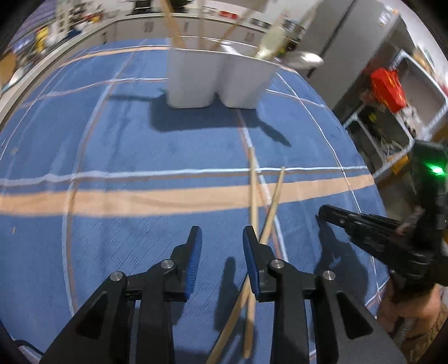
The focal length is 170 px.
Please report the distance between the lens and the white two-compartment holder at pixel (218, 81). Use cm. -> 20.0 cm
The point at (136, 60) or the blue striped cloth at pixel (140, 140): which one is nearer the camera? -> The blue striped cloth at pixel (140, 140)
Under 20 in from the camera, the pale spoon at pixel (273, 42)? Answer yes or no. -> Yes
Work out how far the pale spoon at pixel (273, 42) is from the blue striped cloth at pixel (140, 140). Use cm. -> 24.8 cm
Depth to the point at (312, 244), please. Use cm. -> 17.6 cm
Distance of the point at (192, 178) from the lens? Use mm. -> 177 mm
